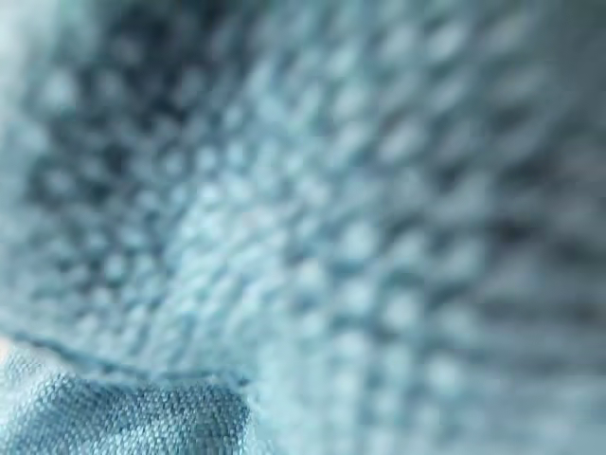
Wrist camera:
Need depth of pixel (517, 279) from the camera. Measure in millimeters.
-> 26 mm
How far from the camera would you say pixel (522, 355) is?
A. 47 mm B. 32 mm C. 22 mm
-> C. 22 mm
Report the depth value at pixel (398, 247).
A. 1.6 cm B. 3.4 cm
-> A. 1.6 cm
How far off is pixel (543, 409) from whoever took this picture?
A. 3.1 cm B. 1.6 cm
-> B. 1.6 cm
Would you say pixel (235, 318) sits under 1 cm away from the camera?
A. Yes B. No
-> B. No
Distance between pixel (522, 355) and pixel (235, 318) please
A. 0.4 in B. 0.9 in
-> B. 0.9 in
